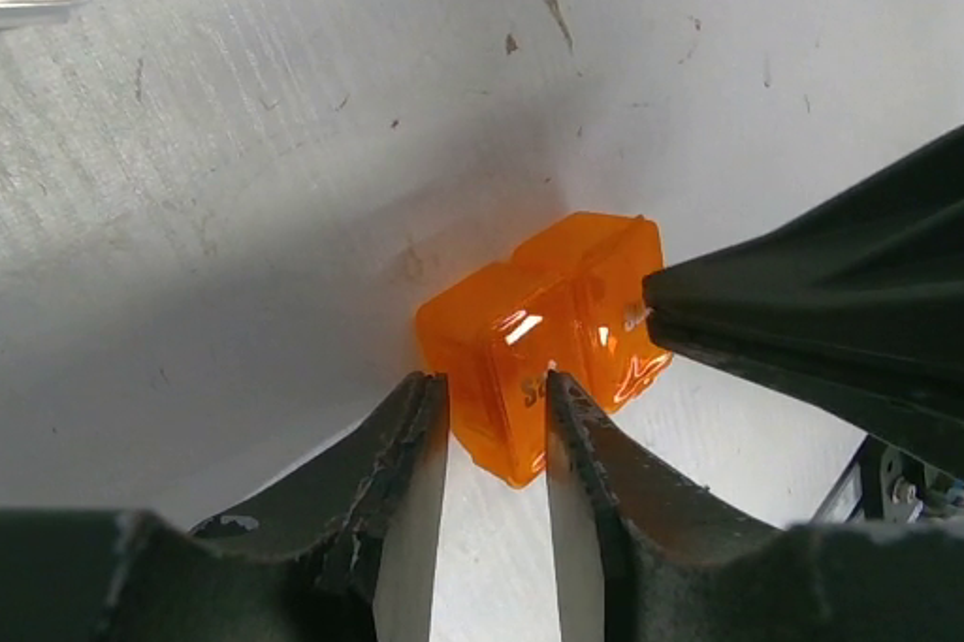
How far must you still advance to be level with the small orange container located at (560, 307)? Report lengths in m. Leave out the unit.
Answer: 0.011
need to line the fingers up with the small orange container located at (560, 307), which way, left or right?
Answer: right
